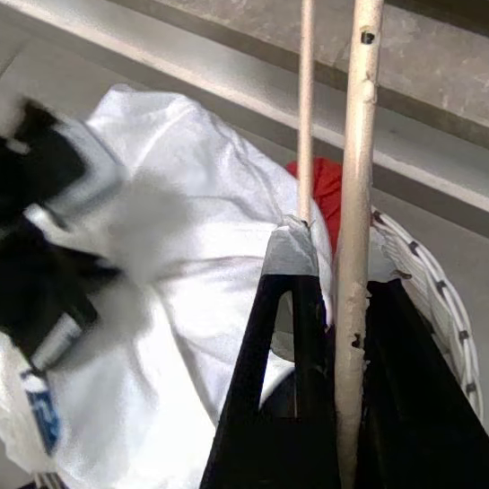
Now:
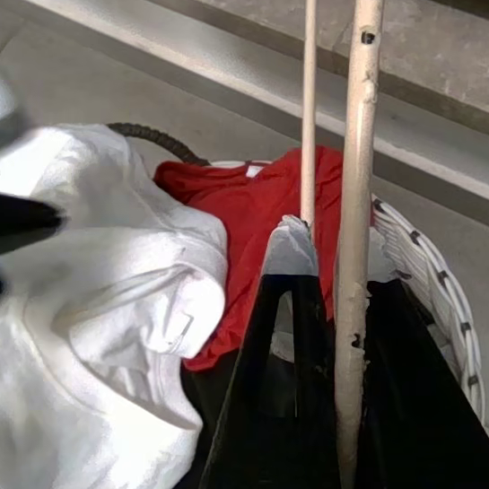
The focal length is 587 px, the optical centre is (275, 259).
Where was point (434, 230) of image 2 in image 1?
[433, 242]
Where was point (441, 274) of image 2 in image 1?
[440, 283]
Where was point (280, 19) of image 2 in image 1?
[282, 35]
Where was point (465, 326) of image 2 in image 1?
[463, 334]
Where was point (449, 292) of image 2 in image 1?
[447, 302]
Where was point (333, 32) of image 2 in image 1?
[333, 49]
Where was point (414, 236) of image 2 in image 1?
[413, 247]
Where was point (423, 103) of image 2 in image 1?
[422, 117]
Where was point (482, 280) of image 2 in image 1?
[481, 291]
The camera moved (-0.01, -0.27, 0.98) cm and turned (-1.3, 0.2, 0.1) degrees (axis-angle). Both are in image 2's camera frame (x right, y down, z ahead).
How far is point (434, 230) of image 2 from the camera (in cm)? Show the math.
Same point in image 1: (433, 242)
Lens distortion: small
Corrected for the turn = (433, 242) rotated by (1.3, -0.2, -0.1) degrees = (431, 228)
Shift in x = 431 − 434 = -3 px, too small to triangulate
Depth by eye ≈ 78.9 cm
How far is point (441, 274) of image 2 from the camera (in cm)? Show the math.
Same point in image 1: (440, 283)
Lens distortion: small
Corrected for the turn = (440, 283) rotated by (1.3, -0.2, -0.1) degrees = (438, 269)
Shift in y = 269 − 274 = -5 px, too small to triangulate
Depth by eye ≈ 42.7 cm
